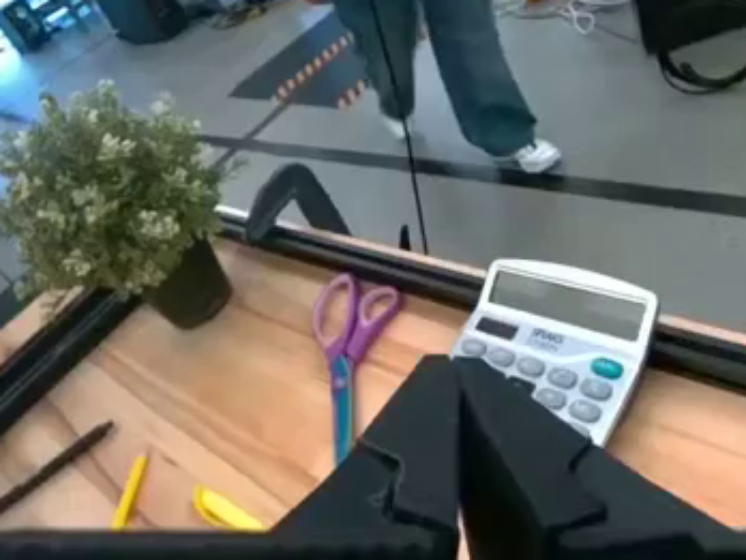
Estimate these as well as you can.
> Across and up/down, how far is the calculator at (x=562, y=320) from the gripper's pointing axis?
right: 3.6 in / down: 4.9 in
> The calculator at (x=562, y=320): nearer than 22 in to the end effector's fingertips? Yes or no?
yes
